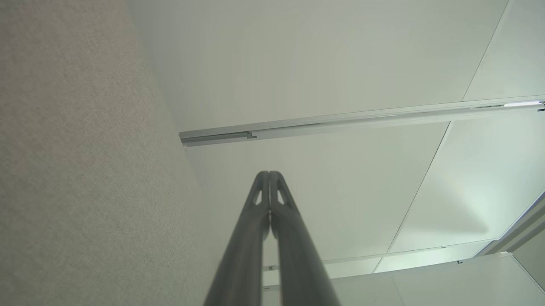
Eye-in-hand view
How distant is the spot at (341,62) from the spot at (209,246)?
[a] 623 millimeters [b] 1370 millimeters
a
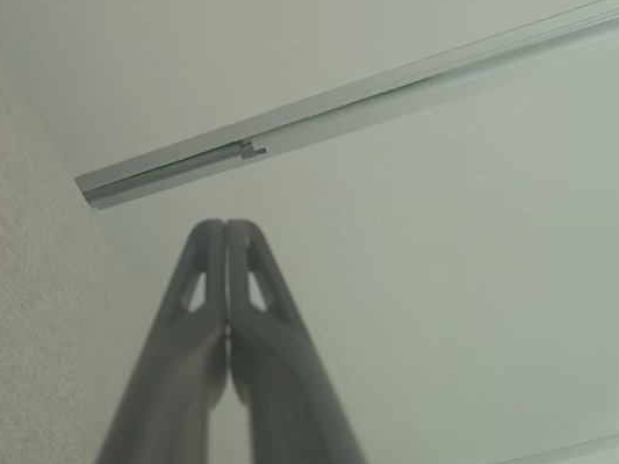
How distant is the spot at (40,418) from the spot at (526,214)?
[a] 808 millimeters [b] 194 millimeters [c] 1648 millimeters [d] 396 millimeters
a
